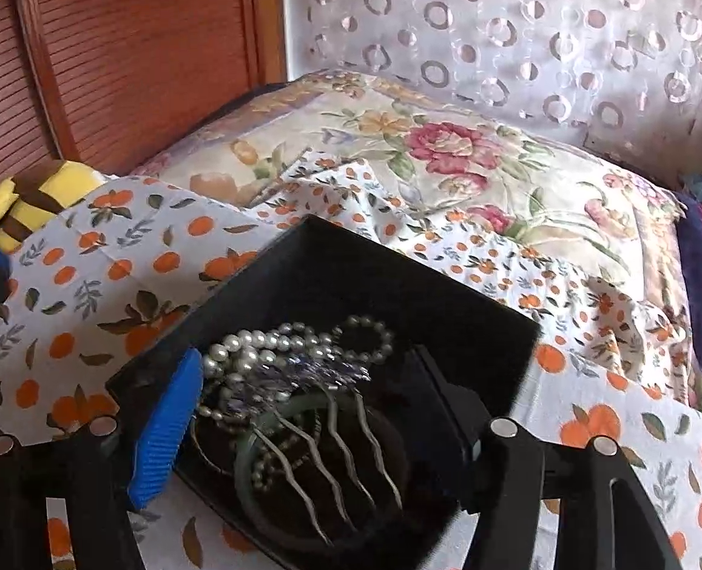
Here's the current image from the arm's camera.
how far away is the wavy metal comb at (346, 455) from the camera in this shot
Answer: Approximately 14.0 centimetres.
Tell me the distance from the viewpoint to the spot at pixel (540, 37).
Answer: Approximately 130.2 centimetres.
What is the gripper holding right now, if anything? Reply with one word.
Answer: Nothing
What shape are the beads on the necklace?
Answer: Round, like small balls
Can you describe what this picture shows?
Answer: A two-fingered gripper reaches over an open black box of jewelry, including pearl-like beads, a bangle and a hair comb, on a bed with floral and orange-print fabrics.
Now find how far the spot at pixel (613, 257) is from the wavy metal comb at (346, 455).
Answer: Approximately 78.5 centimetres.
